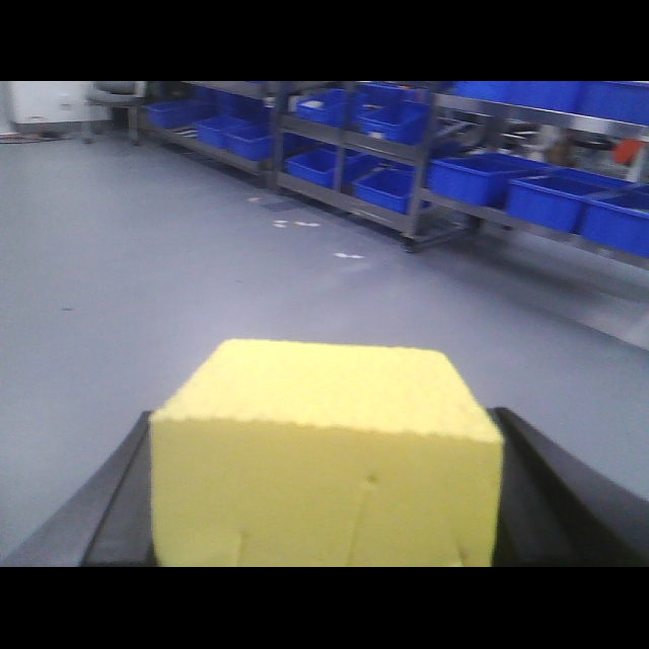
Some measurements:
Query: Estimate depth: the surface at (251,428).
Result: Around 0.08 meters
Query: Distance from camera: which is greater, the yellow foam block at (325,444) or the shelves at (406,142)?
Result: The shelves
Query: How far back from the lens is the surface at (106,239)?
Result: Around 2.78 meters
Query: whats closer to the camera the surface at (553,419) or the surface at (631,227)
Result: The surface at (553,419)
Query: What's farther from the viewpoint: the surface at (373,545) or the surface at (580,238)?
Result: The surface at (580,238)
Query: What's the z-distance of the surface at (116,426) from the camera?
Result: Around 1.52 meters
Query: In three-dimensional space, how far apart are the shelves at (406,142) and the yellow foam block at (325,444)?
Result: Around 3.19 meters
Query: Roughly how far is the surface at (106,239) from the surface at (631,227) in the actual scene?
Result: Around 2.54 meters
